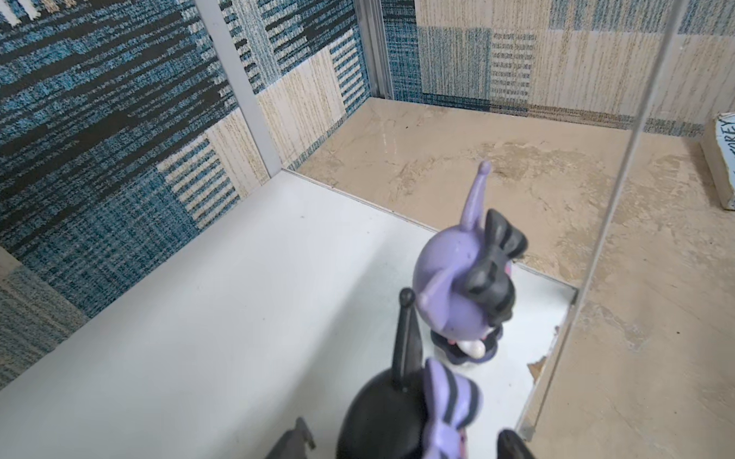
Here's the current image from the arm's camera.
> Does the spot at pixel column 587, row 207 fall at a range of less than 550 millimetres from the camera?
Yes
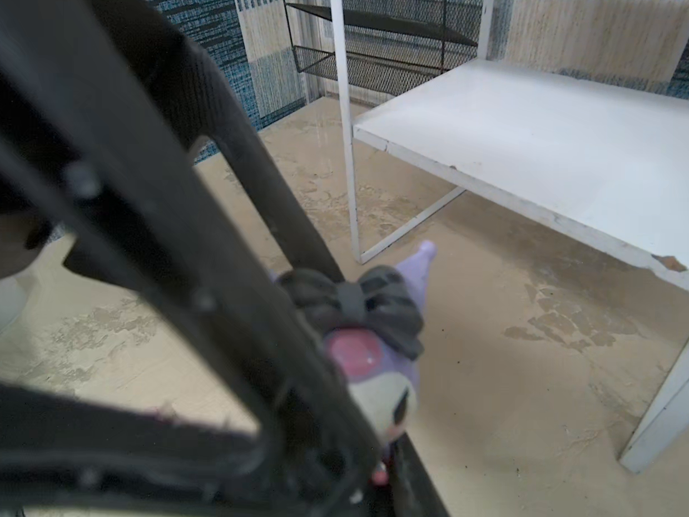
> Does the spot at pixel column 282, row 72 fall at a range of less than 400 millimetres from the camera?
No
